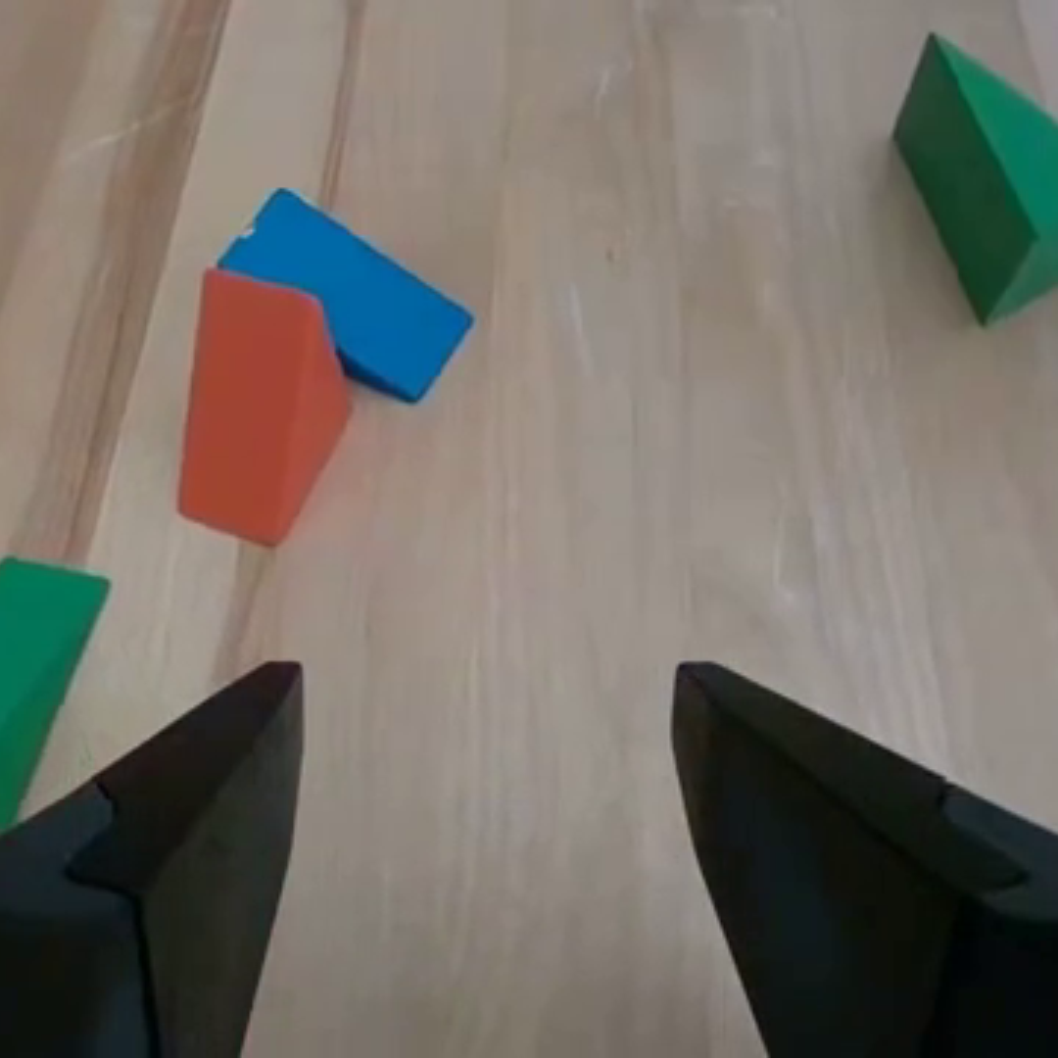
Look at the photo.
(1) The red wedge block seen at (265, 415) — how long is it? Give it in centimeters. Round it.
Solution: around 6 cm
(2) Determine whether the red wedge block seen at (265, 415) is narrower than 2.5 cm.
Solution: no
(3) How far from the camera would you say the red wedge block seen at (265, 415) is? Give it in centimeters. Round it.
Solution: around 21 cm
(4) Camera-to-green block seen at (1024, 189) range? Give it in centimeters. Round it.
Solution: around 20 cm
